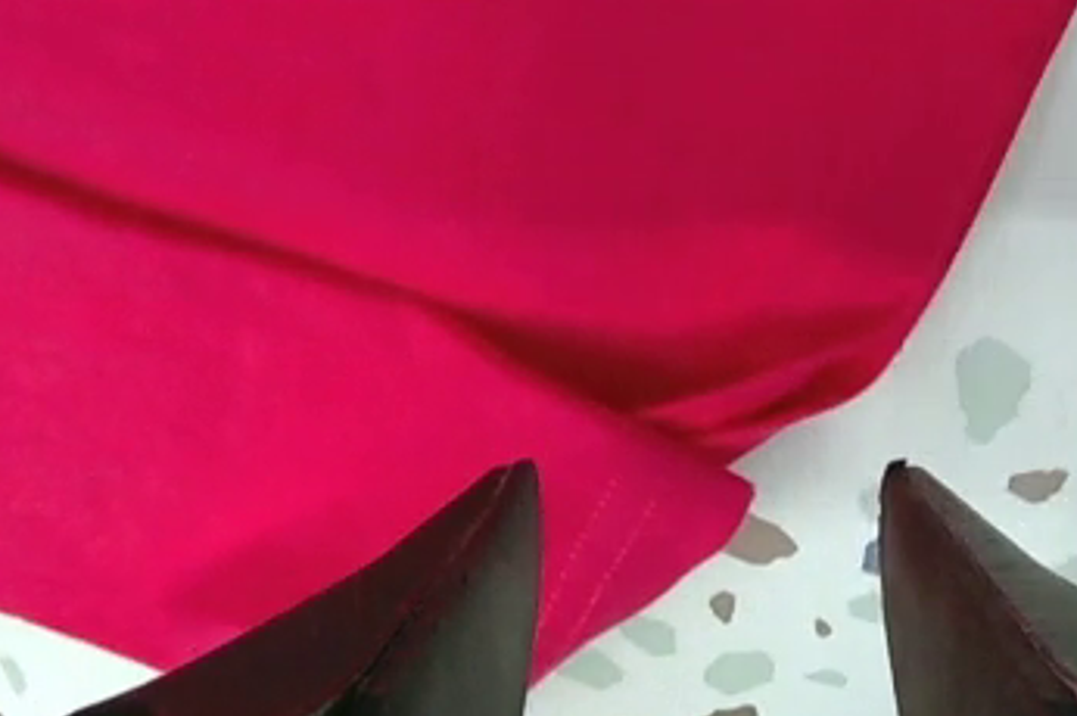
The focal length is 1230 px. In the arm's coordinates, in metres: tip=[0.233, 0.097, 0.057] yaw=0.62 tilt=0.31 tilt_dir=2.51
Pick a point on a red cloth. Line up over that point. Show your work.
Red cloth: pixel (325, 48)
Going straight down, the gripper lands at: (744, 278)
Error right in the image ≈ -0.060 m
Error up in the image ≈ 0.036 m
Image right, in the arm's axes = (cos(yaw), sin(yaw)) = (cos(0.62), sin(0.62)) = (0.814, 0.581)
Image up, in the arm's axes = (-sin(yaw), cos(yaw)) = (-0.581, 0.814)
Move = error right × image right + error up × image up = -0.060 × (0.814, 0.581) + 0.036 × (-0.581, 0.814) = (-0.070, -0.006) m
New position = tip + move = (0.233, 0.097) + (-0.070, -0.006) = (0.163, 0.091) m
Distance to move = √((-0.070)² + (-0.006)²) = 0.070 m
Already lined up (within 0.02 m)? 0.070 ≥ 0.02, so no
